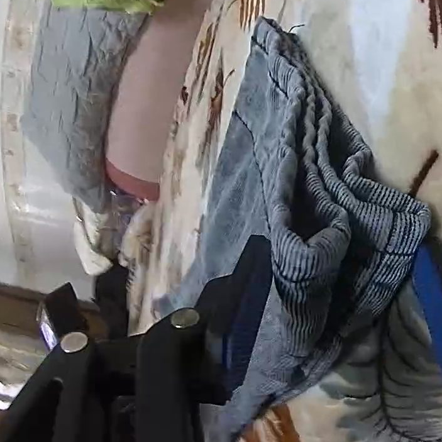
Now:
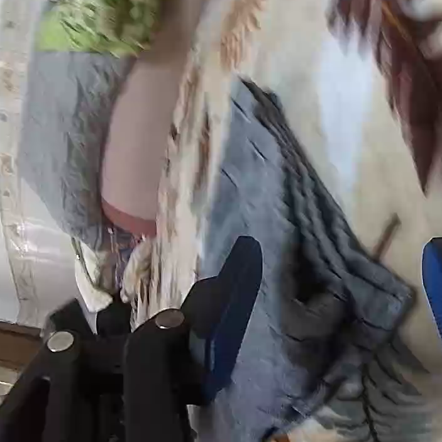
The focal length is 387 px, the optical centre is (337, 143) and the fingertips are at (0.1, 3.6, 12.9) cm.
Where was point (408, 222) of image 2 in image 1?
out of view
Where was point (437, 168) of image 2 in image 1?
out of view
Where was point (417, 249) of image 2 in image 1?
out of view
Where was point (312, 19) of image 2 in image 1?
out of view
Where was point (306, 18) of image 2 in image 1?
out of view
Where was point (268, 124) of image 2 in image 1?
[292, 59]
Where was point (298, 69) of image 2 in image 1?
[327, 7]
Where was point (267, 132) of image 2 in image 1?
[290, 66]
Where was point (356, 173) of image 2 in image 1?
[390, 103]
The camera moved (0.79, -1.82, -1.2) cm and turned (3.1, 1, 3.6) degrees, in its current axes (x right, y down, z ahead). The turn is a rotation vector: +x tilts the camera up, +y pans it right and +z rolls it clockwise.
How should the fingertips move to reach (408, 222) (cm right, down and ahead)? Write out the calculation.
In image 1: out of view, so can't triangulate
Estimated depth: about 12.3 cm
Right of the camera = (x - centre x) * depth / focal length = (408 - 337) * 12.3 / 387 = 2.3 cm
Down from the camera = (y - centre y) * depth / focal length = (222 - 143) * 12.3 / 387 = 2.5 cm
Offset = (right, down, depth) - fingertips = (2.3, 2.5, 12.3) - (0.1, 3.6, 12.9) = (2.2, -1.1, -0.6) cm
Between the fingers? maybe
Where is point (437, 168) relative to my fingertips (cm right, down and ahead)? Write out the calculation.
In image 1: out of view, so can't triangulate
Estimated depth: about 11.6 cm
Right of the camera = (x - centre x) * depth / focal length = (437 - 337) * 11.6 / 387 = 3.0 cm
Down from the camera = (y - centre y) * depth / focal length = (168 - 143) * 11.6 / 387 = 0.7 cm
Offset = (right, down, depth) - fingertips = (3.0, 0.7, 11.6) - (0.1, 3.6, 12.9) = (2.9, -2.9, -1.3) cm
Between the fingers? no
